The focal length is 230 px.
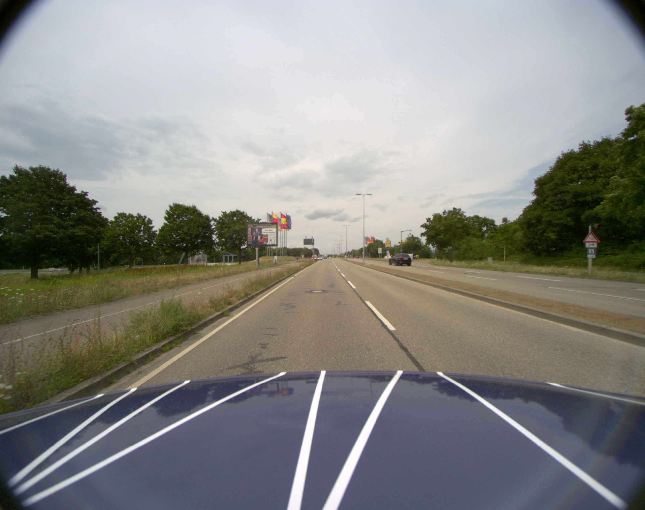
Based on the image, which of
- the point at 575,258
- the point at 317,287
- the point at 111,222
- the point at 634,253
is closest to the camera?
the point at 317,287

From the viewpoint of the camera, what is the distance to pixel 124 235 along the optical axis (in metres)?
42.7

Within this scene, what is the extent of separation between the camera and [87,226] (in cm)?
3216

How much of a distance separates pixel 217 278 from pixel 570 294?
58.4 ft

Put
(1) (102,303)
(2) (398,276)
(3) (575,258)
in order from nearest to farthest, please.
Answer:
1. (1) (102,303)
2. (2) (398,276)
3. (3) (575,258)

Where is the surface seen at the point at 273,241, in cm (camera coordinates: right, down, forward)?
(-601, -188, 2714)

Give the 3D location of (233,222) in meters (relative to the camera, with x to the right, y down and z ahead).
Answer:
(-19.97, -7.64, 50.00)

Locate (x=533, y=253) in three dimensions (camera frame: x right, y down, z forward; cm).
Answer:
(2552, -43, 2753)

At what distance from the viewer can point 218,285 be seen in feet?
40.0

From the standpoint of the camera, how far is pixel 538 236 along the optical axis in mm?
24268

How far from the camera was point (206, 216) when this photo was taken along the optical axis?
160ft

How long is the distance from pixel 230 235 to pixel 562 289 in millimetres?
48516

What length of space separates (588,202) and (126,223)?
67520 mm

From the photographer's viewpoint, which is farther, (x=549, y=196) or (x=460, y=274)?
(x=549, y=196)

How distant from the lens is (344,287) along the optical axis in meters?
12.1

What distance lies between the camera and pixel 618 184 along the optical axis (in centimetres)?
1566

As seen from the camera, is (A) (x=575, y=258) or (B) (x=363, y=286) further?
(A) (x=575, y=258)

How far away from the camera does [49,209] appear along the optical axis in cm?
2844

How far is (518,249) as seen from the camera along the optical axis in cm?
3335

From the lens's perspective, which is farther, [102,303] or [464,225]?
[464,225]

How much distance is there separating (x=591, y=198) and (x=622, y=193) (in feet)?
18.8

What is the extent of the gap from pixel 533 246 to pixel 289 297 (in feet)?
111

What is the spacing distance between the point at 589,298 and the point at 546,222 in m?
23.6
